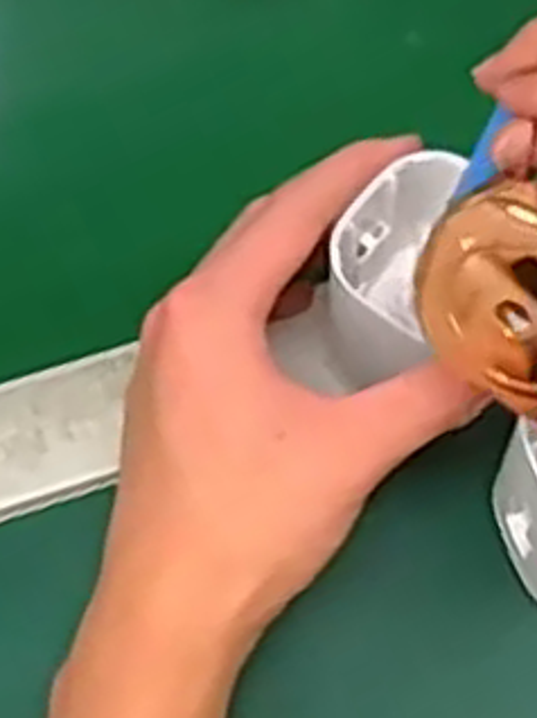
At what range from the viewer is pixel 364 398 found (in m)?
0.362

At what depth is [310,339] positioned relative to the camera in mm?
438

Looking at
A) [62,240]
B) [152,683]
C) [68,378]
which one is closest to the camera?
[152,683]

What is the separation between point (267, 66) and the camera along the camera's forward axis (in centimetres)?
50.1

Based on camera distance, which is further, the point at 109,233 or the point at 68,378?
the point at 109,233

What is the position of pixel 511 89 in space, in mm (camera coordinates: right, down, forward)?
(59, -66, 339)

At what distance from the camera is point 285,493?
14.15 inches

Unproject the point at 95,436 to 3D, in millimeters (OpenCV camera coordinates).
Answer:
(-52, 23, 430)

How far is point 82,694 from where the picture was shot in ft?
1.160

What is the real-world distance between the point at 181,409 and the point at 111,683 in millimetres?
68

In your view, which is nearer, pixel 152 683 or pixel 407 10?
pixel 152 683

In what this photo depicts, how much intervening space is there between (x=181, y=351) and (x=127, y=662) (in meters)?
0.077

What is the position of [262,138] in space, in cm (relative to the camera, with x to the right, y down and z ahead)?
(-0.2, -7.8, 49.7)

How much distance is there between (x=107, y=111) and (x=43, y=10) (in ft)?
0.162

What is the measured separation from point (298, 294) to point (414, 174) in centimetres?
5.9

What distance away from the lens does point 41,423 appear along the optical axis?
432 millimetres

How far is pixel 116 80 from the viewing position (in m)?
0.500

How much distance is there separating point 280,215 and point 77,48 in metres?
0.165

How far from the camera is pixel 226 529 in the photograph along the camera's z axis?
35.6 cm

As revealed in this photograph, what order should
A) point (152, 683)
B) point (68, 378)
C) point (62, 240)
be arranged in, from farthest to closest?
point (62, 240) → point (68, 378) → point (152, 683)

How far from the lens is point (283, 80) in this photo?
1.638ft

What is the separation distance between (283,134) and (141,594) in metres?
0.201
